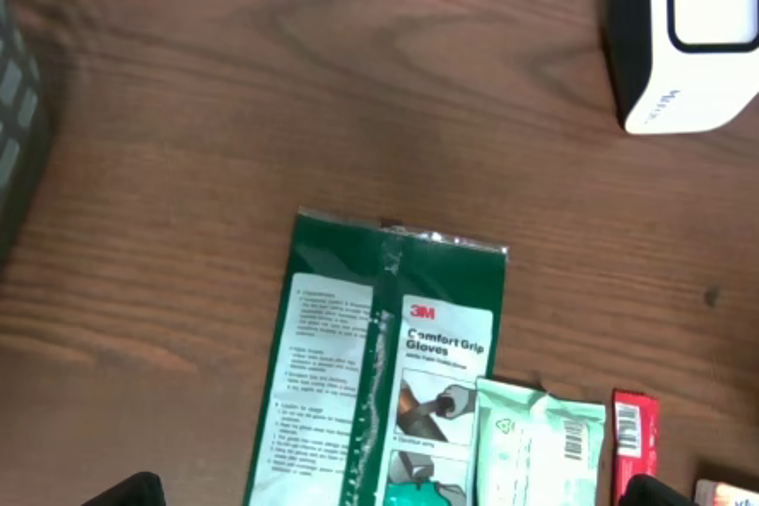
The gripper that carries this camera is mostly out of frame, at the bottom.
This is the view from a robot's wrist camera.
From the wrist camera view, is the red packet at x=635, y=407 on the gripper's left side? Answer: no
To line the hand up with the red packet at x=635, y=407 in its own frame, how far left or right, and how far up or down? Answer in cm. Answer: Move 16.0 centimeters to the right and 14.2 centimeters down.
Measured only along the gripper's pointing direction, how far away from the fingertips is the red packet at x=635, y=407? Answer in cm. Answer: I'd say 22.1 centimeters.
